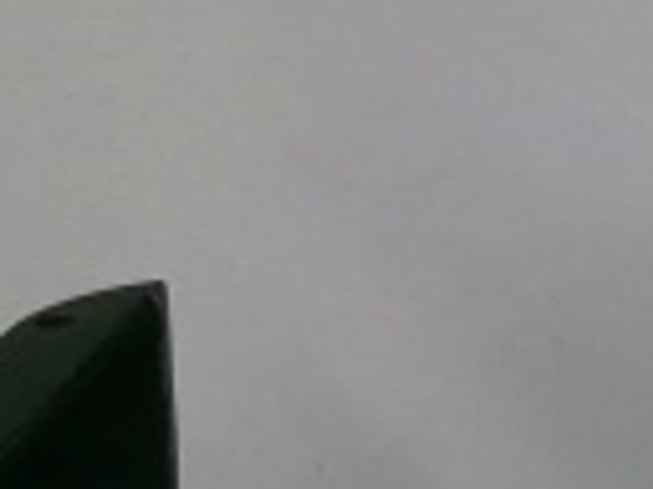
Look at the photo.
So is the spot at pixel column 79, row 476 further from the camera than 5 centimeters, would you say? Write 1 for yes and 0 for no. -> 1
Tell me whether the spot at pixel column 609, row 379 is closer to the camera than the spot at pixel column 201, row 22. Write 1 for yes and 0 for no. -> 1
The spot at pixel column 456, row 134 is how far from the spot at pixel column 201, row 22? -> 6.1 centimeters
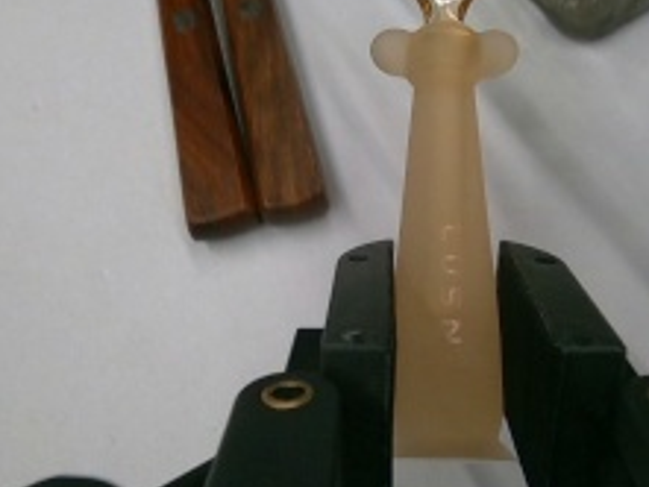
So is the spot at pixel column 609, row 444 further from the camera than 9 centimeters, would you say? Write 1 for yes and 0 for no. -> 0
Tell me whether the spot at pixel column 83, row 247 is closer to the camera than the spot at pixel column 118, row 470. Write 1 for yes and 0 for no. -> 0
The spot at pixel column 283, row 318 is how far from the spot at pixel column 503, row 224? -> 5.6 centimeters
